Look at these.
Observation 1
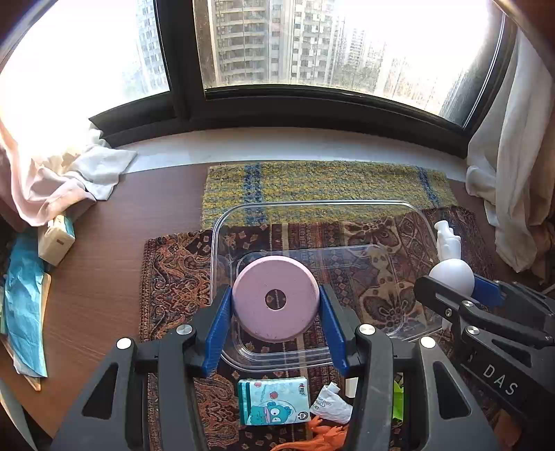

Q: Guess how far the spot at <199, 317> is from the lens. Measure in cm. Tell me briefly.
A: About 8.1 centimeters.
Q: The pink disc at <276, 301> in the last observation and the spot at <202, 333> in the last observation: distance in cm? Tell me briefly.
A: My estimate is 4.4 centimeters.
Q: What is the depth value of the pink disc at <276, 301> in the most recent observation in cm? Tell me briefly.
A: About 10.5 centimeters.
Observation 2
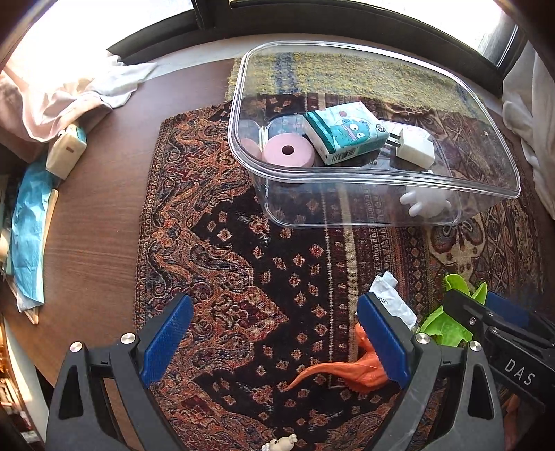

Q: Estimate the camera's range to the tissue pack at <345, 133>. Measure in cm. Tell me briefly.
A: Around 18.7 centimeters.
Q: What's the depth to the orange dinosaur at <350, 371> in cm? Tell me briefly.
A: I'd say 13.8 centimeters.
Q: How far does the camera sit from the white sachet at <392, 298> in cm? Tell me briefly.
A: Approximately 15.6 centimeters.
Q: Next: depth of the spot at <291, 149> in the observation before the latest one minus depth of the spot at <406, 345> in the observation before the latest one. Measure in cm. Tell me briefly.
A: About 34.4 centimeters further away.
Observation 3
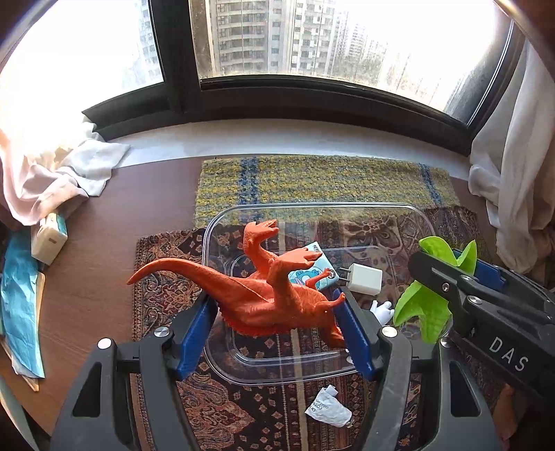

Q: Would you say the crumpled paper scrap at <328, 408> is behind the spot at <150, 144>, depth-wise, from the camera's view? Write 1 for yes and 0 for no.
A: 0
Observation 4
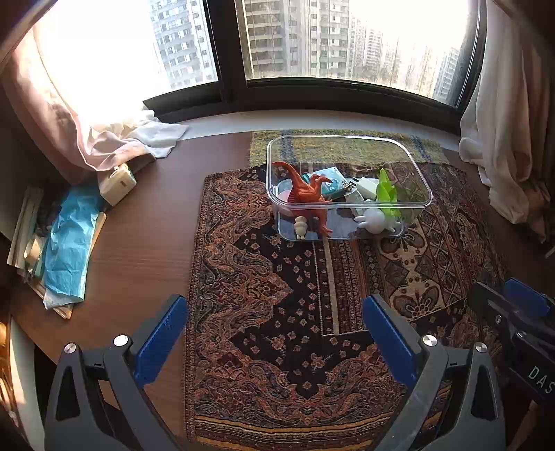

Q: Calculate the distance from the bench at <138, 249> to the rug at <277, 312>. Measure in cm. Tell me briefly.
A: Best guess: 24.9 centimeters.
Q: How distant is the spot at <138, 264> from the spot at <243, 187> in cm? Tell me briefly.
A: 23.3 centimeters or so.
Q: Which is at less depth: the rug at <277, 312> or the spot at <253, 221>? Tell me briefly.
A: That's the rug at <277, 312>.
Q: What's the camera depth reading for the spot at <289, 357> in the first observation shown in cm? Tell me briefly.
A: That's 21.6 centimeters.
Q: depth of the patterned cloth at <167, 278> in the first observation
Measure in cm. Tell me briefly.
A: Maybe 25.7 centimeters.
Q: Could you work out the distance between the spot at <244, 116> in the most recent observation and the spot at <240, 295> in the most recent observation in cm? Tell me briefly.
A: ~51.3 centimeters
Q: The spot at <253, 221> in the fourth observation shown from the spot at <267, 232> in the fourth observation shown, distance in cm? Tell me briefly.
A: Best guess: 3.3 centimeters.
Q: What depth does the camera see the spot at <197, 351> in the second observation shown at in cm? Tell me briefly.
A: I'd say 16.6 centimeters.
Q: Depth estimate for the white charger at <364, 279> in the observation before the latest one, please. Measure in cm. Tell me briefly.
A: That's 23.4 centimeters.
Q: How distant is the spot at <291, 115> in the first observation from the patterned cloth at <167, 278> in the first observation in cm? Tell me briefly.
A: Just about 39.9 centimeters.
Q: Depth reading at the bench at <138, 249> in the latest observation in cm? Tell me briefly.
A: About 30.6 centimeters from the camera.
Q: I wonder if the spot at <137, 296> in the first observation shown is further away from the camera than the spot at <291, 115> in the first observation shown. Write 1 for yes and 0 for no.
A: 0
